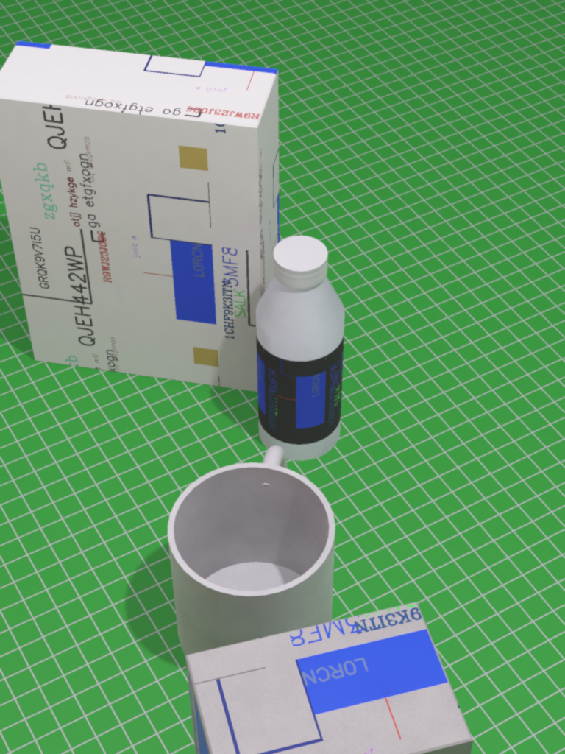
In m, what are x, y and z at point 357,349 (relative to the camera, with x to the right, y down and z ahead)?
(0.050, -0.018, 0.915)

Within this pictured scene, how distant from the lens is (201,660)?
549mm

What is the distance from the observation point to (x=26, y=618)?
76.8 cm

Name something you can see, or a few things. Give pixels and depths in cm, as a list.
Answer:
- mug [250,552]: 78.3 cm
- bottle [300,353]: 78.0 cm

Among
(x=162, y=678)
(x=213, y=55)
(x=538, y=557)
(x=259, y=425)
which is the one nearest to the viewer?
(x=162, y=678)

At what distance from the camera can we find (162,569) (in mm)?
791

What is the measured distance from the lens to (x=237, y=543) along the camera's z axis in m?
0.775

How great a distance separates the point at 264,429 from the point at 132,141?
197mm

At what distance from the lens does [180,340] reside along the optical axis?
0.867m

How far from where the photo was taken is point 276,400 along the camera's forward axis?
0.814 m

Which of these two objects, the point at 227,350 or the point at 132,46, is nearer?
the point at 227,350

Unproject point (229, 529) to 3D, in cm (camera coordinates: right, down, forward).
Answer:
(-2.9, 8.4, 76.3)

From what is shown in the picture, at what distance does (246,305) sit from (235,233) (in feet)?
0.183

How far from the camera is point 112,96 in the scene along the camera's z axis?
0.757 metres

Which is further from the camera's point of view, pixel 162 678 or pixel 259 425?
pixel 259 425

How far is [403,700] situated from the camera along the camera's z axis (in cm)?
53.6

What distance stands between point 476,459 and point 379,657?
315 mm

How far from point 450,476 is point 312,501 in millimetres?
143
